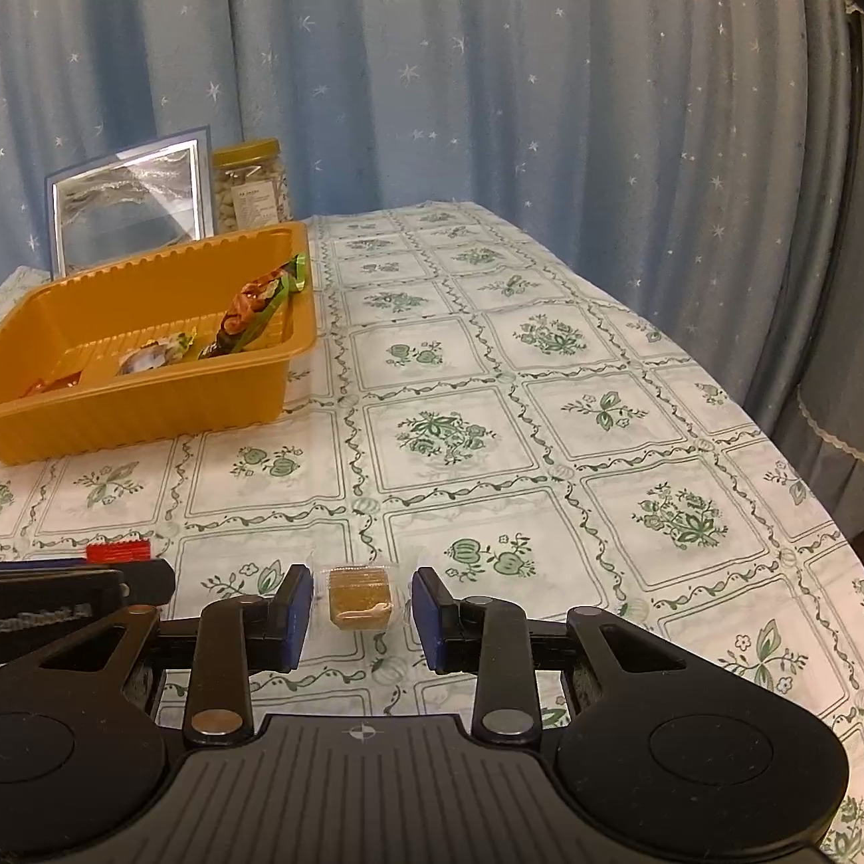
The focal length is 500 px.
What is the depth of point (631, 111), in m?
0.570
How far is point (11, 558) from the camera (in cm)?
22.9
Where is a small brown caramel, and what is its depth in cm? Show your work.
Location: (361, 595)
Opposite edges: (329, 598), (391, 598)
Size in pixels = 391 - 329 = 62 px
True size ≈ 1.7 cm
Depth = focal length · true size / size in pixels = 500 · 1.7 / 62 = 13.7 cm
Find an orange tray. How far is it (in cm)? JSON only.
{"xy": [72, 325], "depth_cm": 39.3}
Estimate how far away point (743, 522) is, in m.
0.197
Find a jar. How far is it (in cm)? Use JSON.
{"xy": [250, 184], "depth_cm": 50.0}
